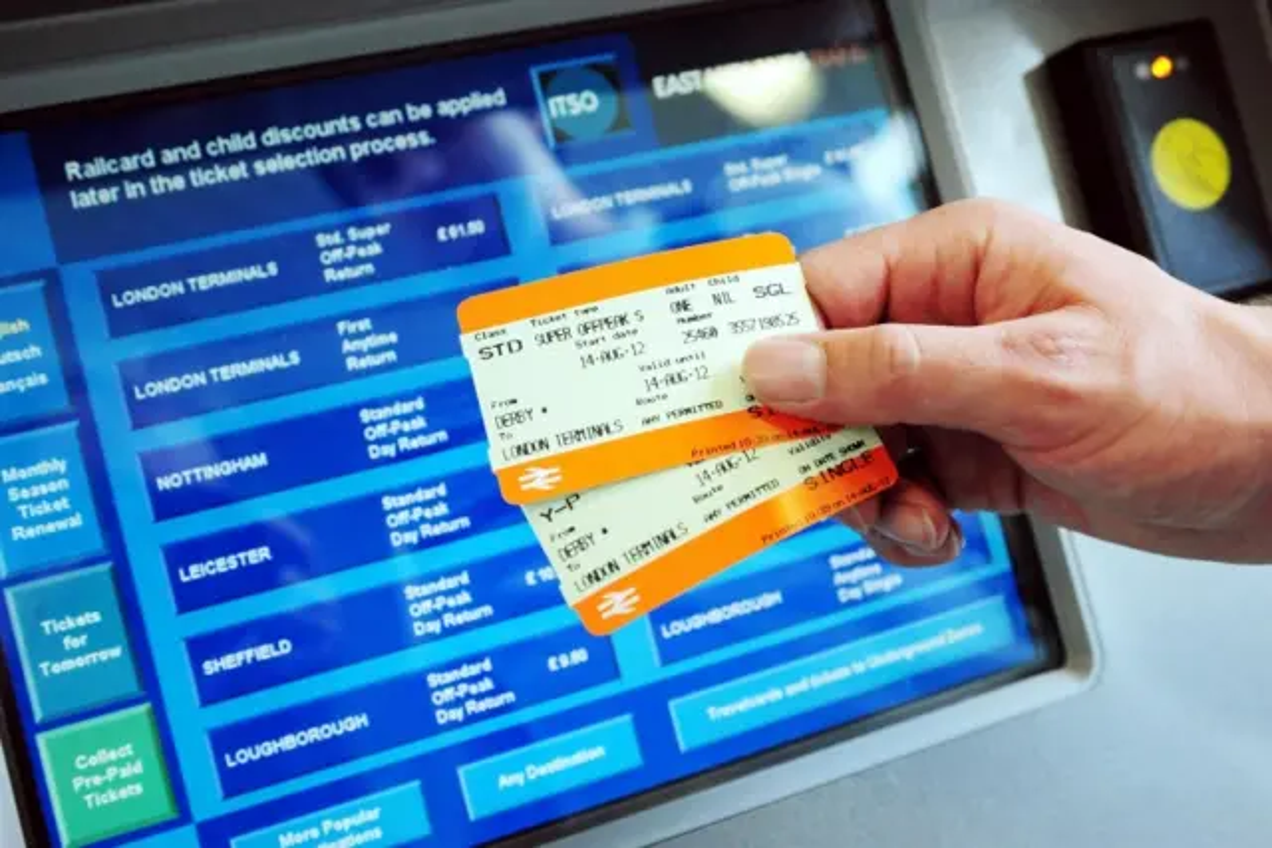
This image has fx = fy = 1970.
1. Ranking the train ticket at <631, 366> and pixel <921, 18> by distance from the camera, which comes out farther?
Pixel <921, 18>.
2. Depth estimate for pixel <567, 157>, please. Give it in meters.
About 0.586 m.
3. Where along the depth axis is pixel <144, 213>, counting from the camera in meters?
About 0.553 m.
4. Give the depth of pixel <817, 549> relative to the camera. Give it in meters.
About 0.597 m.
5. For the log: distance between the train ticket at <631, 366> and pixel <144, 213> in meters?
About 0.162 m.
